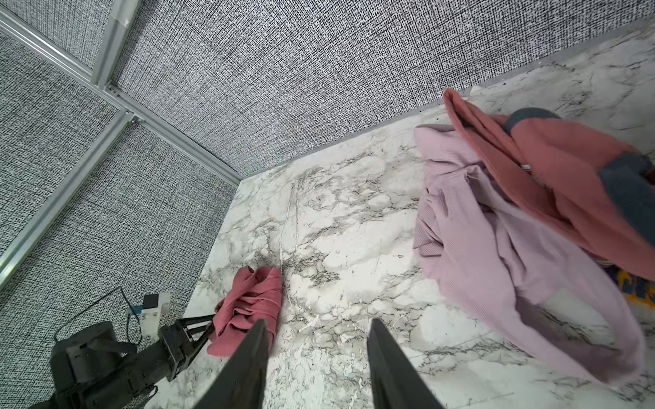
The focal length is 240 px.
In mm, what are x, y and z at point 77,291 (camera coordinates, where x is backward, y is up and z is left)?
(-592, -205, 633)

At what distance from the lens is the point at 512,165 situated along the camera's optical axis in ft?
0.70

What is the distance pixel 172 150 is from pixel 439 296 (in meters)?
0.88

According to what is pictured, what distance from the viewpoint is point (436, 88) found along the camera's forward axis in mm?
475

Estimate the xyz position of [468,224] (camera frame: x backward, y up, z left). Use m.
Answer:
(-0.239, -0.017, -0.136)

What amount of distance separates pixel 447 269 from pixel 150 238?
813 millimetres

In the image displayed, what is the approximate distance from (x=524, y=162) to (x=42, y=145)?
3.125ft

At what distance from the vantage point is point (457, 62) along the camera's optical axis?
42.9 centimetres

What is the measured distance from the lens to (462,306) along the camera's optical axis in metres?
0.28

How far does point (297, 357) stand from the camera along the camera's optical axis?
0.40 meters

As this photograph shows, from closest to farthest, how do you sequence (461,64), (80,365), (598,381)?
1. (598,381)
2. (80,365)
3. (461,64)

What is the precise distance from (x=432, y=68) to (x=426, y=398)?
51.0 cm

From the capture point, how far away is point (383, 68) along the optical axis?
47.0cm

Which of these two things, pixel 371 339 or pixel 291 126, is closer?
pixel 371 339

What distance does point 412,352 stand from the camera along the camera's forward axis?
305mm

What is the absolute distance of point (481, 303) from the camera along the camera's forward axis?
0.27 meters

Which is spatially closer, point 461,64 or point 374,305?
point 374,305

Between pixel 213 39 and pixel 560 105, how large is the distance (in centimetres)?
61.4

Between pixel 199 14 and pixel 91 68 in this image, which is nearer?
pixel 199 14

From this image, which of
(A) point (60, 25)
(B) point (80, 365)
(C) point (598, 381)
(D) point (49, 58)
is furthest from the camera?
(D) point (49, 58)

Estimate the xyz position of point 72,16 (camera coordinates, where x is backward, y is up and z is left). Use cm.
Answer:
(-50.2, 39.5, 57.2)

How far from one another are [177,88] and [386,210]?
0.63m

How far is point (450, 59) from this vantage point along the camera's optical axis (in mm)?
429
